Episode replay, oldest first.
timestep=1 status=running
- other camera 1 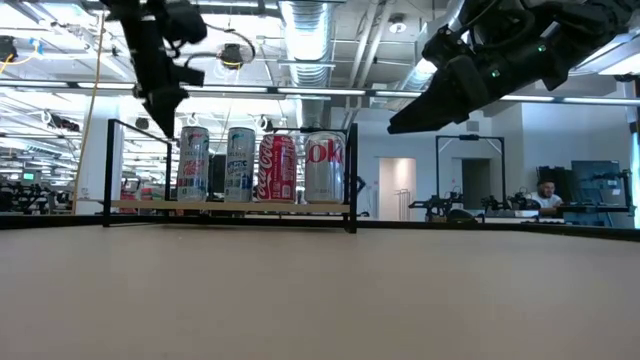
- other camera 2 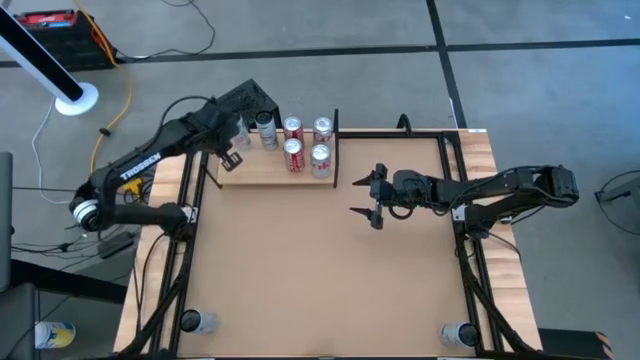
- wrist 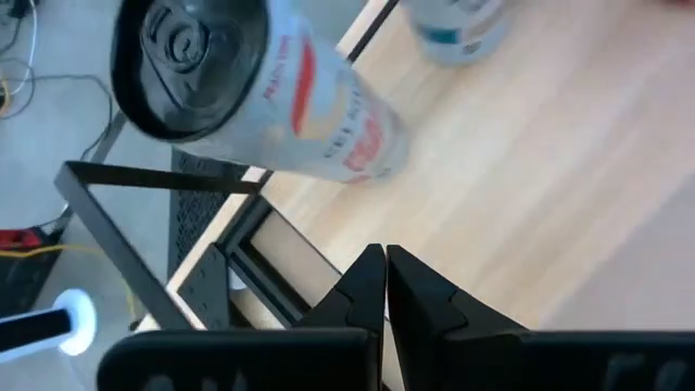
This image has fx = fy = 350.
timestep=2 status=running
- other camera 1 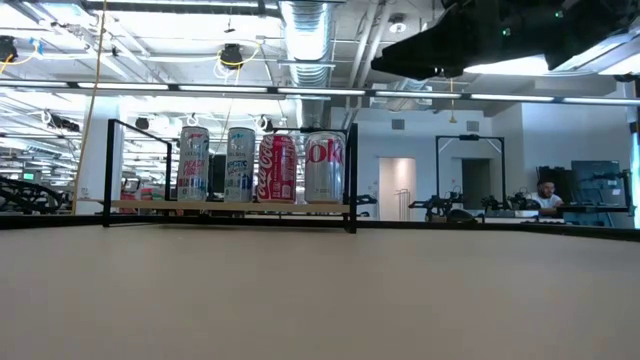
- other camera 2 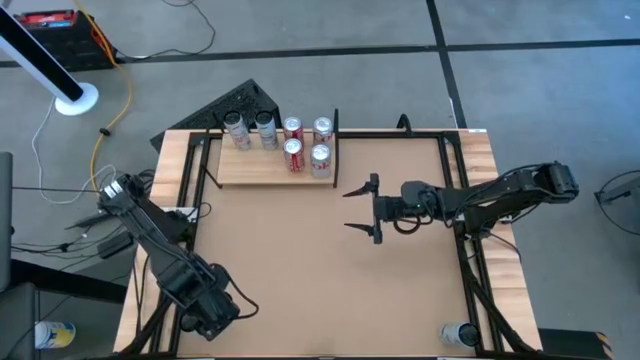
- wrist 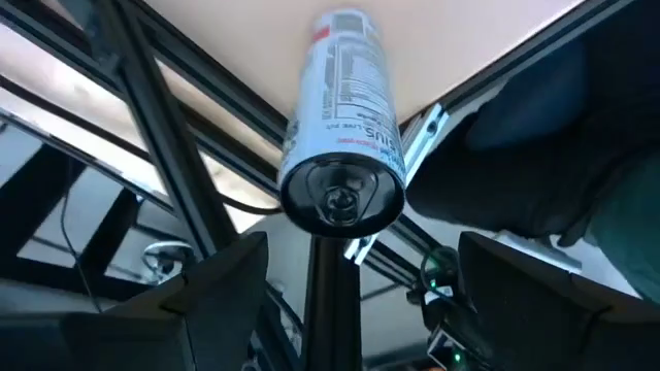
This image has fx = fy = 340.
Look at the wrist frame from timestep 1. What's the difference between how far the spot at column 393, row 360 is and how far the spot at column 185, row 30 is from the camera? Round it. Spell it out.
Twelve centimetres
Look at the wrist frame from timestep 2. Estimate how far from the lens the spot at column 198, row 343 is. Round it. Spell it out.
Six centimetres
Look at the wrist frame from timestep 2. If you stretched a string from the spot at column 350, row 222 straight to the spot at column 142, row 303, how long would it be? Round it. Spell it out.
Nine centimetres
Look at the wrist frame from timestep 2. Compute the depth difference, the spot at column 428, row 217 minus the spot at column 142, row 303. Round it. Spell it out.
Sixty-three centimetres
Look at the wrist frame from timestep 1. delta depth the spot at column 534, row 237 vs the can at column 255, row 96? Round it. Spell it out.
Ten centimetres
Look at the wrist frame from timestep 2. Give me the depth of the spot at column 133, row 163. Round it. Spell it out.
Thirty centimetres
